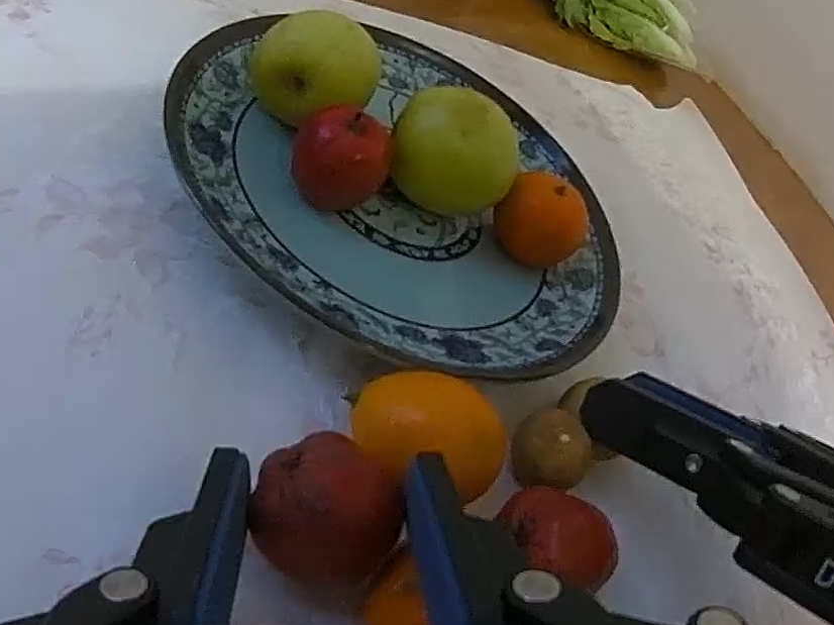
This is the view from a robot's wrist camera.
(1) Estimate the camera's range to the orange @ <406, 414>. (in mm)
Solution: 139
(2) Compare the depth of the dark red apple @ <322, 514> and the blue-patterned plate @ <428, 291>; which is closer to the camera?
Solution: dark red apple
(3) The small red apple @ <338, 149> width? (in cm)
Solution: 3
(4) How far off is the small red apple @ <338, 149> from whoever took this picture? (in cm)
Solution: 18
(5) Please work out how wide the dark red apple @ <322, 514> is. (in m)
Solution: 0.03
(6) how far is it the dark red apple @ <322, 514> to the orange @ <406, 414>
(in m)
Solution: 0.04
